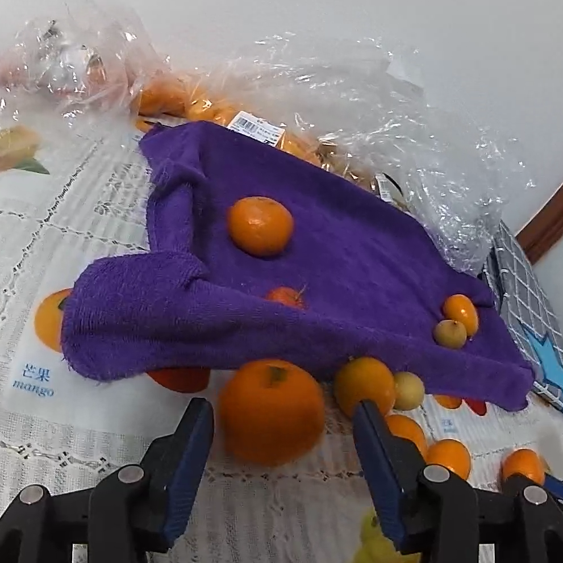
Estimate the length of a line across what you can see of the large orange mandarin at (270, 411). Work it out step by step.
True size ≈ 4.1 cm
Opposite edges: (270, 359), (270, 466)
Size in the image = 466 - 359 = 107 px
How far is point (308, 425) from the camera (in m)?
0.123
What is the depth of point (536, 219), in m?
0.609
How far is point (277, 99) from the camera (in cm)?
36.1
